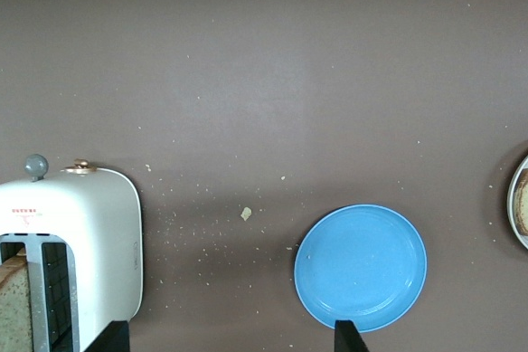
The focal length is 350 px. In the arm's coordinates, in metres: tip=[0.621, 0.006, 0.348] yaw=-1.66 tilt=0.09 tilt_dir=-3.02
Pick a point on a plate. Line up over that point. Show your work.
Plate: at (362, 260)
Where the gripper would land: (243, 195)
Offset right in the image: about 0.177 m
Offset up in the image: about -0.103 m
Image right, in the arm's axes = (cos(yaw), sin(yaw)) = (cos(-1.66), sin(-1.66)) = (-0.089, -0.996)
Image up, in the arm's axes = (-sin(yaw), cos(yaw)) = (0.996, -0.089)
Move = offset right * image right + offset up * image up = 0.177 * (-0.089, -0.996) + (-0.103) * (0.996, -0.089) = (-0.118, -0.167) m
Target = tip + move = (0.621, 0.006) + (-0.118, -0.167) = (0.503, -0.161) m
Length of the move = sqrt((-0.118)^2 + (-0.167)^2) = 0.204 m
Lined up already (within 0.02 m)? 0.204 >= 0.02, so no
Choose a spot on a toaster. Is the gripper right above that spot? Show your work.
Toaster: at (74, 218)
Where the gripper would land: (243, 195)
Offset right in the image: about -0.168 m
Offset up in the image: about 0.010 m (measured parallel to the ground, though from here the point appears below the landing spot)
Image right, in the arm's axes = (cos(yaw), sin(yaw)) = (cos(-1.66), sin(-1.66)) = (-0.089, -0.996)
Image up, in the arm's axes = (-sin(yaw), cos(yaw)) = (0.996, -0.089)
Move = offset right * image right + offset up * image up = -0.168 * (-0.089, -0.996) + 0.010 * (0.996, -0.089) = (0.025, 0.166) m
Target = tip + move = (0.621, 0.006) + (0.025, 0.166) = (0.646, 0.172) m
Length of the move = sqrt(0.025^2 + 0.166^2) = 0.168 m
Lined up (within 0.02 m)? 0.168 >= 0.02, so no
